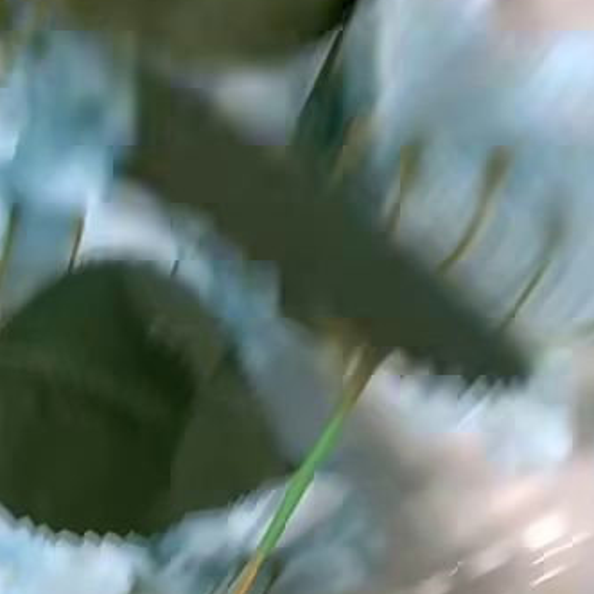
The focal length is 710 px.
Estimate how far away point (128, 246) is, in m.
0.209
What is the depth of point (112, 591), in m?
0.224
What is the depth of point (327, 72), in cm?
21.3
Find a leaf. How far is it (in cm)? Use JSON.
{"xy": [106, 397], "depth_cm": 19.1}
